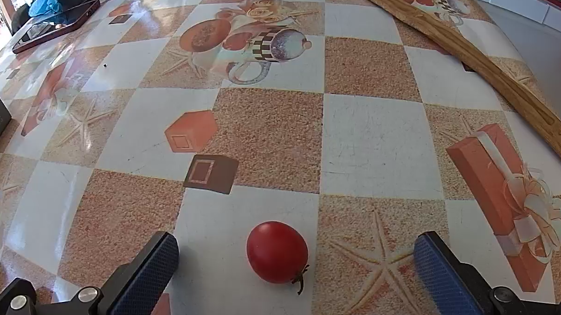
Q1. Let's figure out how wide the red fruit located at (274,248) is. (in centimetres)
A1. 2.3 centimetres

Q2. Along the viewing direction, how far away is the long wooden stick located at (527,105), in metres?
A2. 0.144 metres

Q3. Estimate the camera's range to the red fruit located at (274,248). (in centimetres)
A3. 9.6 centimetres

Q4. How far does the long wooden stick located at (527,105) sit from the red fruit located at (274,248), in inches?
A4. 7.2 inches

